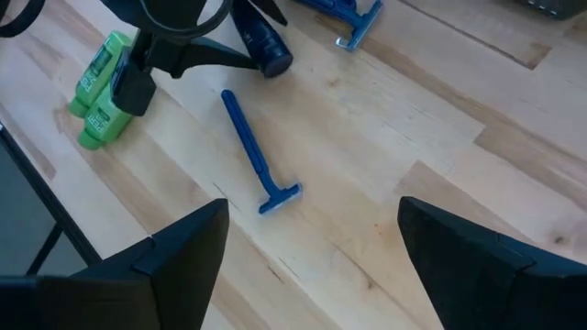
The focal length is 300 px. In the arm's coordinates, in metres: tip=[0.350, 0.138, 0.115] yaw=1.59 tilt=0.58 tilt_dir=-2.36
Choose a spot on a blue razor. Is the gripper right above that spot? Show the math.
Blue razor: pixel (280, 195)
Spot straight below the gripper: (375, 197)
Gap right in the picture ≈ -0.073 m
Gap up in the picture ≈ 0.000 m
Picture right, in the arm's axes = (cos(yaw), sin(yaw)) = (cos(1.59), sin(1.59)) = (-0.019, 1.000)
Picture up, in the arm's axes = (-sin(yaw), cos(yaw)) = (-1.000, -0.019)
Move = gap right × picture right + gap up × picture up = -0.073 × (-0.019, 1.000) + 0.000 × (-1.000, -0.019) = (0.001, -0.073) m
Goal = tip + move = (0.350, 0.138) + (0.001, -0.073) = (0.351, 0.065) m
Length of the move = √(0.001² + (-0.073)²) = 0.073 m
Lined up (within 0.02 m)? 0.073 ≥ 0.02, so no
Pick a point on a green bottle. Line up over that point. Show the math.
Green bottle: pixel (94, 81)
Spot straight below the gripper: (375, 197)
Gap right in the picture ≈ -0.268 m
Gap up in the picture ≈ 0.111 m
Picture right, in the arm's axes = (cos(yaw), sin(yaw)) = (cos(1.59), sin(1.59)) = (-0.019, 1.000)
Picture up, in the arm's axes = (-sin(yaw), cos(yaw)) = (-1.000, -0.019)
Move = gap right × picture right + gap up × picture up = -0.268 × (-0.019, 1.000) + 0.111 × (-1.000, -0.019) = (-0.106, -0.270) m
Goal = tip + move = (0.350, 0.138) + (-0.106, -0.270) = (0.244, -0.132) m
Length of the move = √((-0.106)² + (-0.270)²) = 0.290 m
Lined up before the move (within 0.02 m)? 0.290 ≥ 0.02, so no
